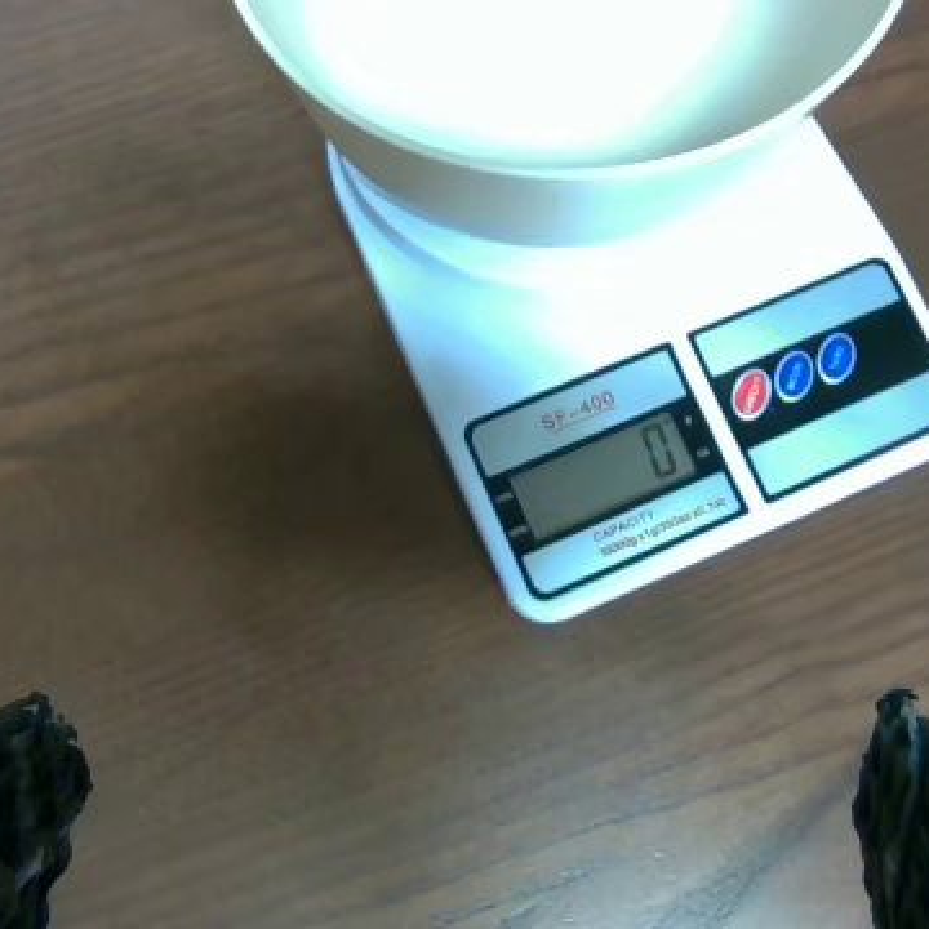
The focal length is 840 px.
Query: How far should I advance the hand so its fingertips are level with the grey display @ <633, 463>?
Result: Approximately 0.15 meters.
Query: How far forward is the scale @ <690, 375>, measured from the fingertips along where the gripper points?
Result: Approximately 0.16 meters.
Query: what sideways move puts the gripper in line with the blue TARE button @ <839, 352>?
Result: 0.11 meters right.
Query: Is the scale @ <690, 375> left or right of the gripper, and by how much?
Result: 0.06 meters right.
Query: From the wrist camera, does the grey display @ <633, 463> show up left or right of the gripper?
Result: Right.
Query: Along the approach vector, what's the offset from the TCP to the blue TARE button @ <839, 352>?
Result: Approximately 0.17 meters.
